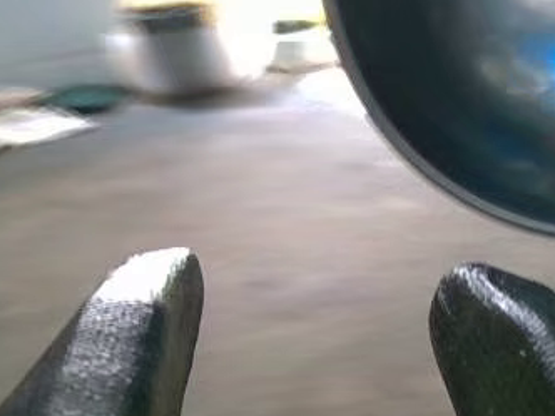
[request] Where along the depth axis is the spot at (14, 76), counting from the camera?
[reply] Depth: 26.2 in.
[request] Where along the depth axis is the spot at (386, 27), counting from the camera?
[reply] Depth: 7.4 in.
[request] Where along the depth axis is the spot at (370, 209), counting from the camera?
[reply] Depth: 12.8 in.
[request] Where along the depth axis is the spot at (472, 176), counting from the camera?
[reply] Depth: 7.2 in.
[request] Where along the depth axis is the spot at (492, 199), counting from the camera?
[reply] Depth: 7.1 in.
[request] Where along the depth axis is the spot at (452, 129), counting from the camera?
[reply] Depth: 7.4 in.
